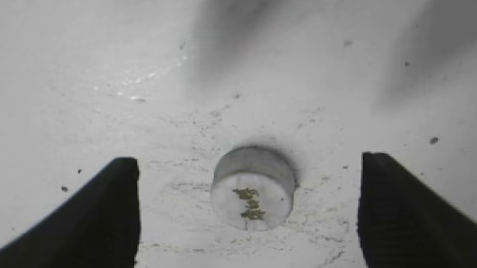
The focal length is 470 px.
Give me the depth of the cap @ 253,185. 6.1 inches
